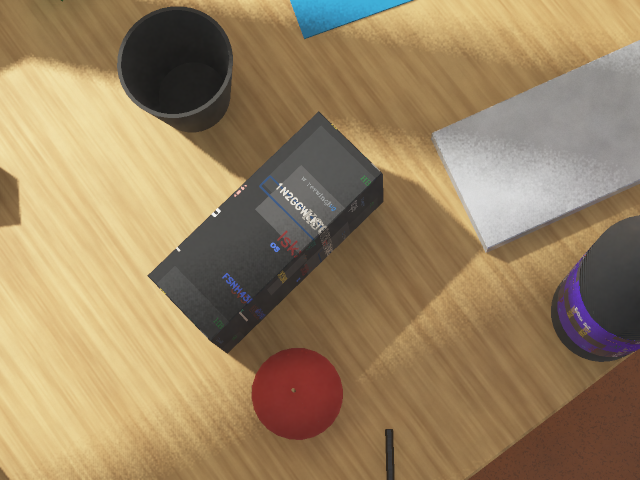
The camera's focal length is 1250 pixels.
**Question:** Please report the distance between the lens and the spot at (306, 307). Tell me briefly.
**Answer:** Around 981 mm.

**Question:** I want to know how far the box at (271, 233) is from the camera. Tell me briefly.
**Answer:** Somewhere near 896 mm.

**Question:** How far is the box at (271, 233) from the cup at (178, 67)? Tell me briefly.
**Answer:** It's about 200 mm.

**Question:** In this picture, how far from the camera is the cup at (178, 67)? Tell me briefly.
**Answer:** It's about 1019 mm away.

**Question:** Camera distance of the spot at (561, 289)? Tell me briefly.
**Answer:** 916 mm, roughly.

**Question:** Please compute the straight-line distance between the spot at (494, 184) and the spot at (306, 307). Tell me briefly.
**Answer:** Close to 174 mm.

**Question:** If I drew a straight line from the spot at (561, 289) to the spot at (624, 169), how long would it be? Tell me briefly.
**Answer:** 118 mm or so.

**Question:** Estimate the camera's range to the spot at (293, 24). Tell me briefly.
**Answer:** It's about 1025 mm away.

